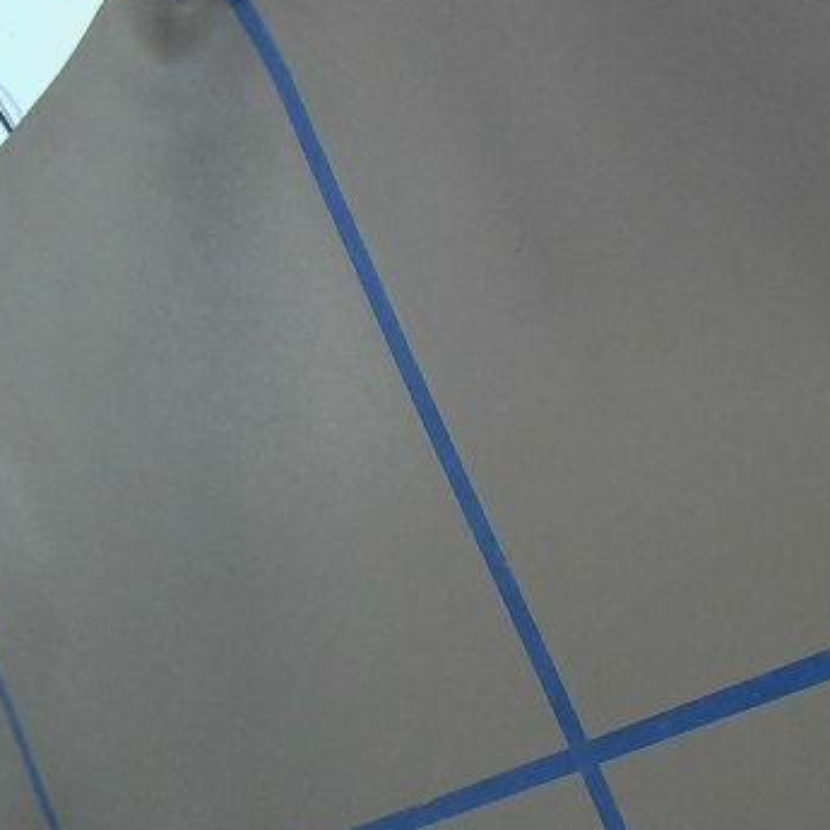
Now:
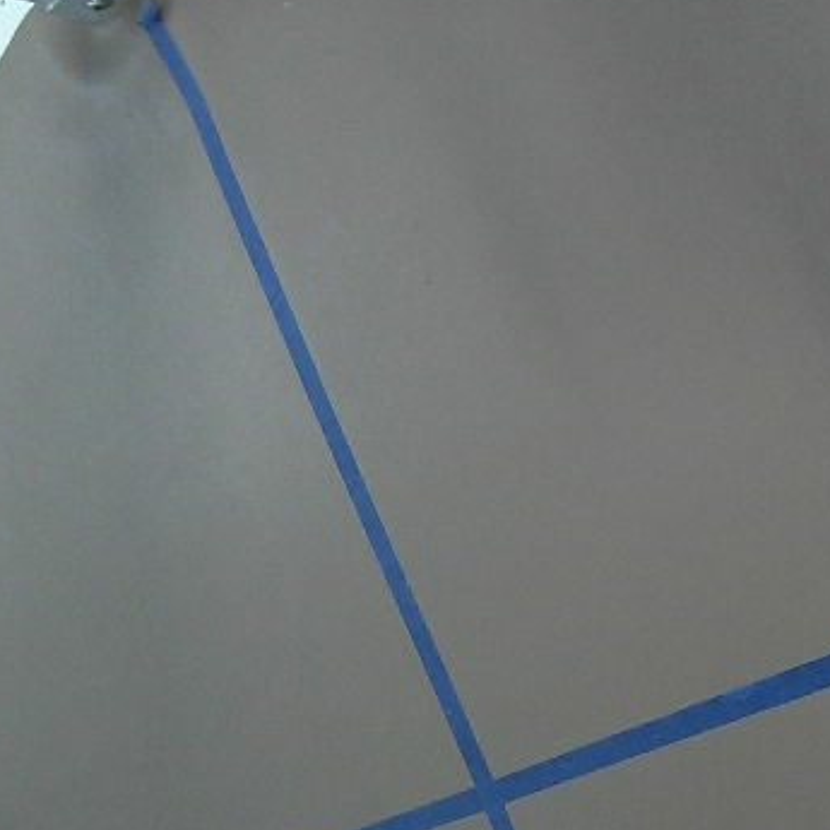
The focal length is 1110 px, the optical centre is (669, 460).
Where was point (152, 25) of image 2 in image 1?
[238, 1]
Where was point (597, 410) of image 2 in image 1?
[694, 371]
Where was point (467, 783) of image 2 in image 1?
[562, 743]
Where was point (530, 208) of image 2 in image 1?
[624, 172]
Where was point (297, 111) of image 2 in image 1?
[384, 82]
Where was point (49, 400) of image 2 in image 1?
[133, 375]
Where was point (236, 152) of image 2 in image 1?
[323, 125]
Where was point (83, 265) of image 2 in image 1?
[166, 241]
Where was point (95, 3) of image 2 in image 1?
out of view
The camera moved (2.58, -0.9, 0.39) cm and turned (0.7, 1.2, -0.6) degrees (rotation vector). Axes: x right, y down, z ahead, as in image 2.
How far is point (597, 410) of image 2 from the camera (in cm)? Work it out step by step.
In image 1: (694, 371)
Lens distortion: small
Without the rotation = (694, 371) rotated by (-0.7, -1.2, 0.6) degrees = (672, 385)
Parallax in x = 672 - 597 = 75 px
Pixels from centre = 672 - 669 = 3 px
Depth = (focal length * move right - pixels from centre * move ahead) / parallax = (1110 * 2.58 - 3 * 0.39) / 75 = (2863.8 - 1.17) / 75 = 2862.63 / 75 = 38.2 cm
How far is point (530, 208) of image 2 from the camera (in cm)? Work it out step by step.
In image 1: (624, 172)
Lens distortion: small
Without the rotation = (624, 172) rotated by (-0.7, -1.2, 0.6) degrees = (604, 186)
Parallax in x = 604 - 530 = 74 px
Pixels from centre = 604 - 669 = -65 px
Depth = (focal length * move right - pixels from centre * move ahead) / parallax = (1110 * 2.58 - (-65) * 0.39) / 74 = (2863.8 - (-25.35)) / 74 = 2889.15 / 74 = 39.0 cm
